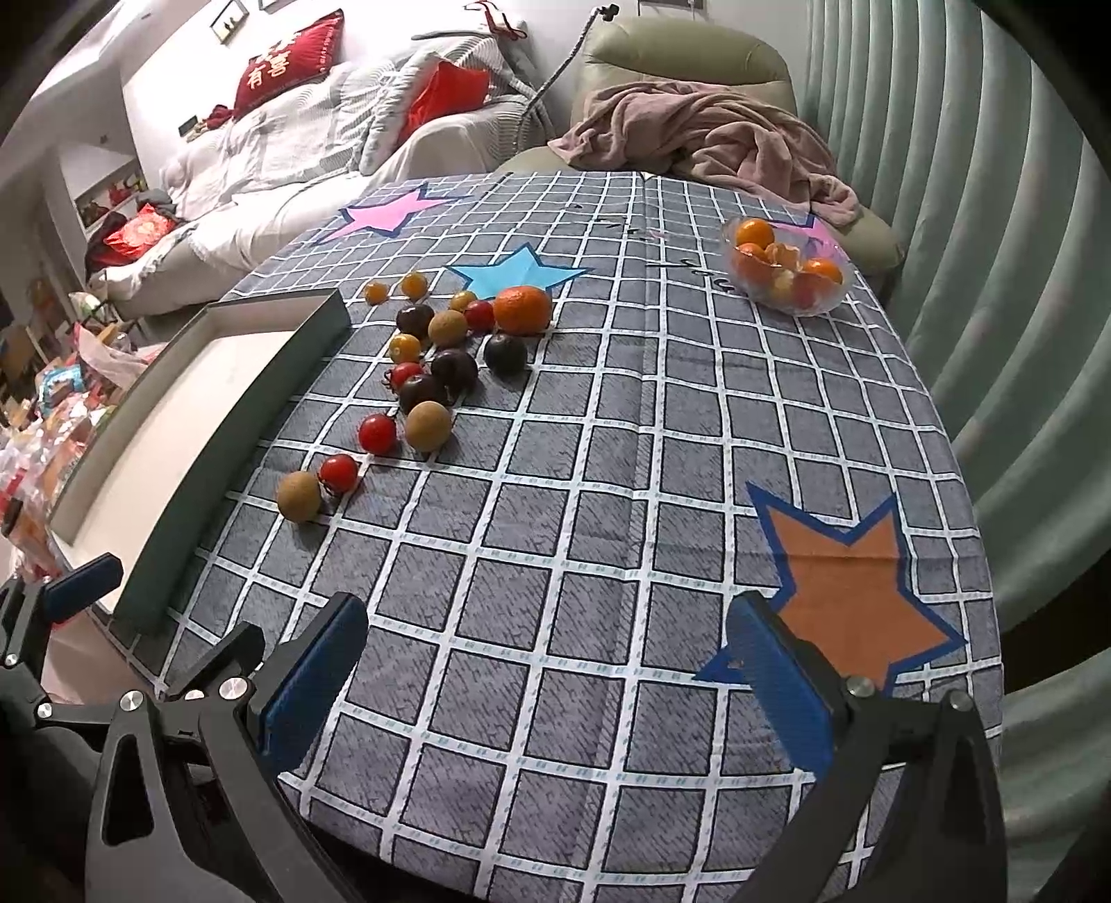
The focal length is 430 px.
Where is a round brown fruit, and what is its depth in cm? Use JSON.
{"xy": [430, 421], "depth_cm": 21.7}
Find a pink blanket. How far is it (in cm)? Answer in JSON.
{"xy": [703, 133], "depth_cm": 68.4}
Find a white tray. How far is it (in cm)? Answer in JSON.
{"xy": [248, 358], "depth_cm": 30.2}
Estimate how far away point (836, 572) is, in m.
0.172
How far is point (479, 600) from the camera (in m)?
0.178
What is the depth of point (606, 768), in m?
0.132
